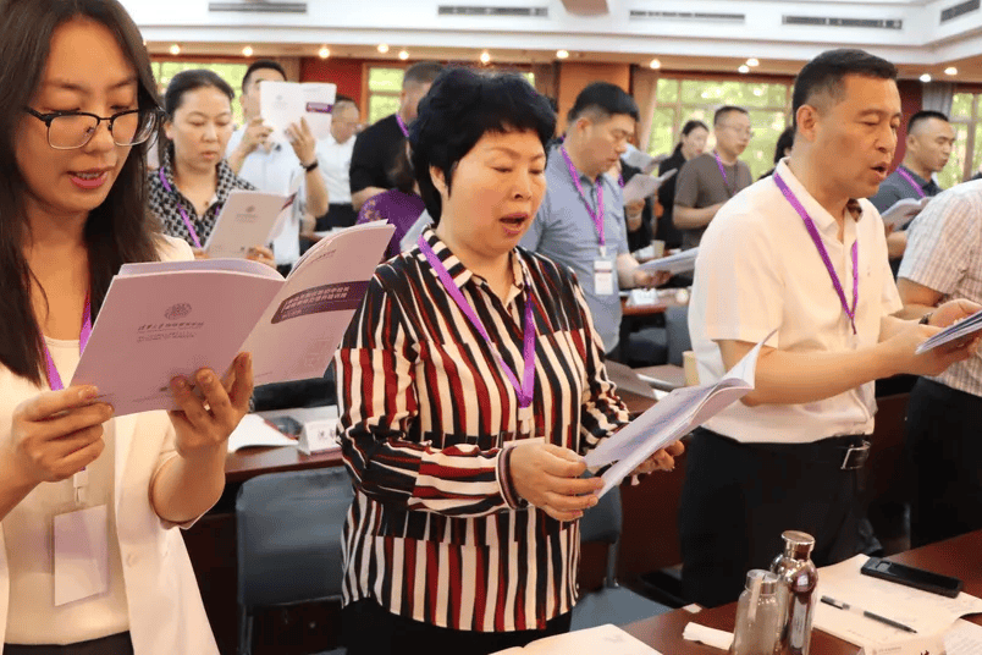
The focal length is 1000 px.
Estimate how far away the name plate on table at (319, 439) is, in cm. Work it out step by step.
Edges: (299, 438), (339, 438)
True size across the line of sight ≈ 10.4 cm
Size in pixels = 339 - 299 = 40 px
Distance from the camera = focal length × true size / size in pixels = 1000 × 10.4 / 40 = 260.0 cm
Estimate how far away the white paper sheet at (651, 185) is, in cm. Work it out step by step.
Edges: (623, 201), (676, 168)
True size across the line of sight ≈ 38.0 cm
Size in pixels = √((676 - 623)² + (201 - 168)²) = 62 px
Distance from the camera = focal length × true size / size in pixels = 1000 × 38.0 / 62 = 612.9 cm
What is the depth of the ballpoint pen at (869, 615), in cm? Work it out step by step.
Edges: (820, 597), (917, 631)
True size across the line of sight ≈ 16.9 cm
Size in pixels = √((917 - 820)² + (631 - 597)²) = 103 px
Distance from the camera = focal length × true size / size in pixels = 1000 × 16.9 / 103 = 164.1 cm
